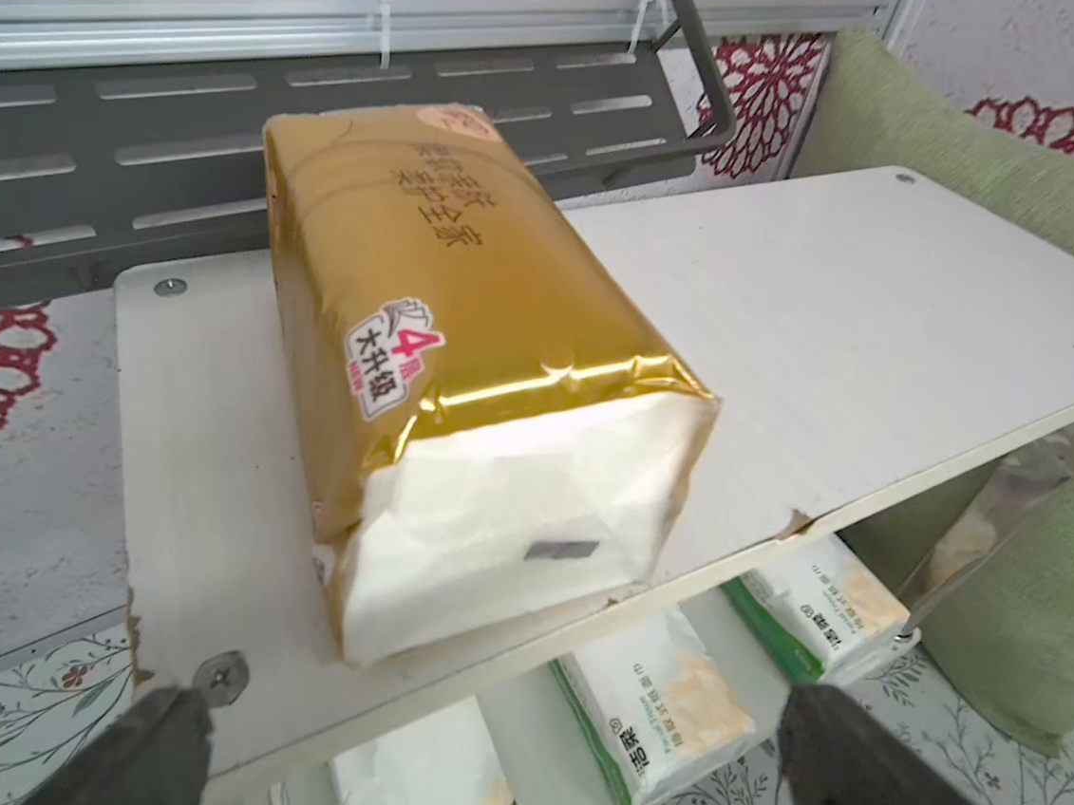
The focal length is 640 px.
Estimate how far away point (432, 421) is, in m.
0.122
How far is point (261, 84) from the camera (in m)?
0.317
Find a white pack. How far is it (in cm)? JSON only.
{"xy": [652, 699], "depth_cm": 37.8}
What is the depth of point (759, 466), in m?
0.208
